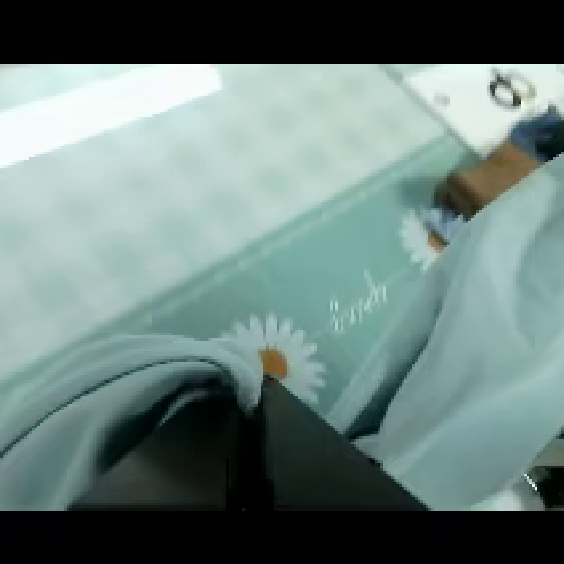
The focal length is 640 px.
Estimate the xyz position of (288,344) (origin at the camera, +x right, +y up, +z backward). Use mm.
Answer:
(7, -68, -689)

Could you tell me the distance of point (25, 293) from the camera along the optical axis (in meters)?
0.613

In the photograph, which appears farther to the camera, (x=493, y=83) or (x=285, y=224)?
(x=493, y=83)

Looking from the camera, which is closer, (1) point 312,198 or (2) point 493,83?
(1) point 312,198

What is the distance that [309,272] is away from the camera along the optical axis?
2.453 feet

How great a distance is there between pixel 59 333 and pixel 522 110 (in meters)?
0.803

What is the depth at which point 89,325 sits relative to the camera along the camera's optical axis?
0.620 metres

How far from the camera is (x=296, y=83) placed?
2.922ft

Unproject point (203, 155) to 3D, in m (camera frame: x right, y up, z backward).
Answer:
(-0.095, 0.153, -0.775)

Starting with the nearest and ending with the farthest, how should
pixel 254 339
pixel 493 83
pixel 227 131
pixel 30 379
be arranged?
pixel 30 379, pixel 254 339, pixel 227 131, pixel 493 83

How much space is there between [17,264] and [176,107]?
0.293 meters

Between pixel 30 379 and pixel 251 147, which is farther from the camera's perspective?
pixel 251 147

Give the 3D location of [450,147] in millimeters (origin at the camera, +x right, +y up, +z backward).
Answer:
(244, 194, -938)

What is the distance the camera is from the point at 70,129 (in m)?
0.728

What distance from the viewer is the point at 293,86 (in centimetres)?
88.6

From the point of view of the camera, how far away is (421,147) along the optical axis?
916mm

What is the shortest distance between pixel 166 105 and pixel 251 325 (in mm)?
308

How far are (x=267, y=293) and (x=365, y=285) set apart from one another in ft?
0.422

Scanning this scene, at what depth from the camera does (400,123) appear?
0.925m

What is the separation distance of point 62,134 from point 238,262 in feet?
0.810

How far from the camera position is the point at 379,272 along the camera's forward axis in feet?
2.575

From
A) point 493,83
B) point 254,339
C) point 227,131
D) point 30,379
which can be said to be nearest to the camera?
point 30,379

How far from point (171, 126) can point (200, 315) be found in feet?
0.835
